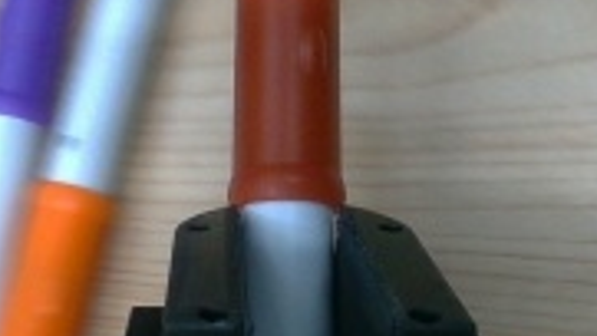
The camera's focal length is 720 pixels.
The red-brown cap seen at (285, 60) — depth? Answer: 10.7 cm, roughly.
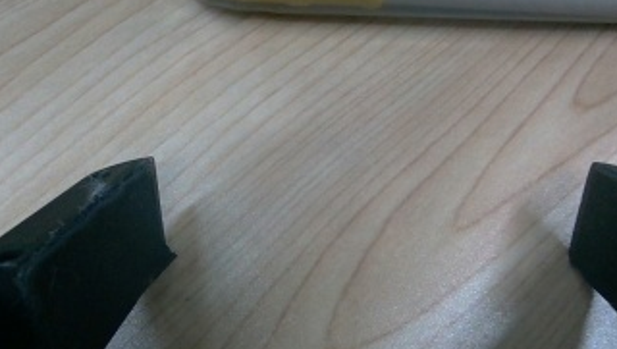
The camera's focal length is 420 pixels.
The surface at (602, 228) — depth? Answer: 7.5 cm, roughly.
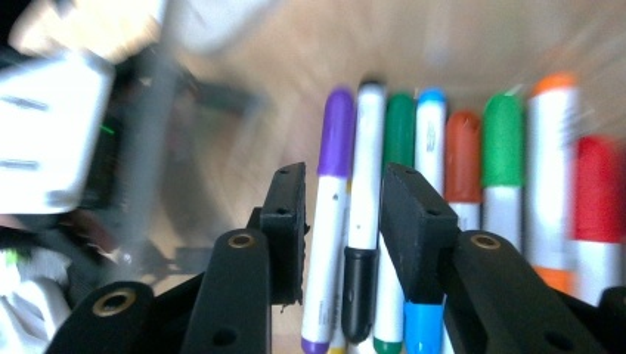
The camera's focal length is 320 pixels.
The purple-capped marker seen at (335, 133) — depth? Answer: 16.1 cm, roughly.
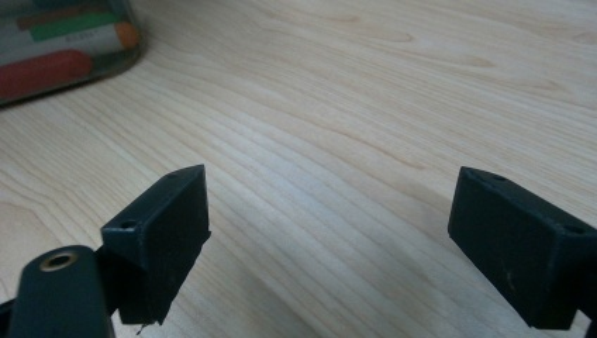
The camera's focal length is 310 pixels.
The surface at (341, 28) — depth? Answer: 20.8 cm, roughly.
